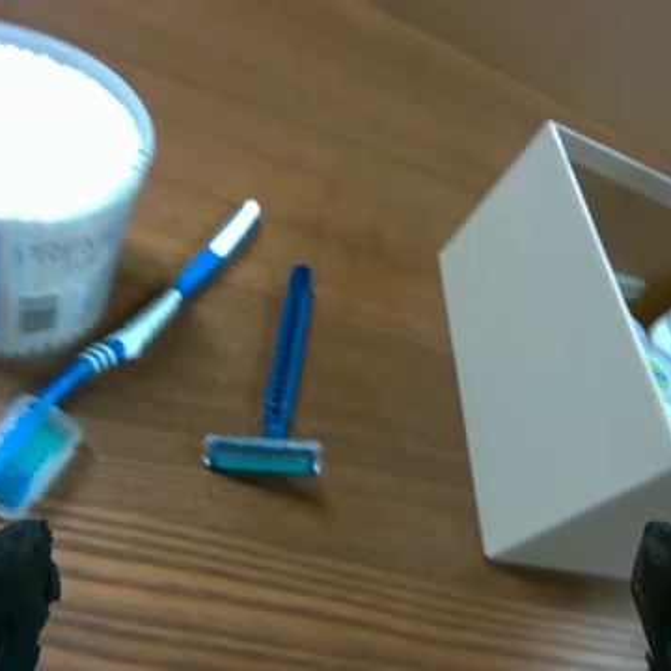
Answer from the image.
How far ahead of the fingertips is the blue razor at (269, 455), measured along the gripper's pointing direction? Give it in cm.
11.5
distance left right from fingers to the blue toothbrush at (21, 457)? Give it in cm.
left 10.2
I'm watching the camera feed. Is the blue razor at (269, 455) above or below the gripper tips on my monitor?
above
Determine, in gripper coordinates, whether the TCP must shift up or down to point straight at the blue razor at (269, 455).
down
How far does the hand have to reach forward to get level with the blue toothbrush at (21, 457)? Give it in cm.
8.2
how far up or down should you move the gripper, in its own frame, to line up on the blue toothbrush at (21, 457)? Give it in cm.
down 4.5
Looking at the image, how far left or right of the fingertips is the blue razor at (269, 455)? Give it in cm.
left 3.0
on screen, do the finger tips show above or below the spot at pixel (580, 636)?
above
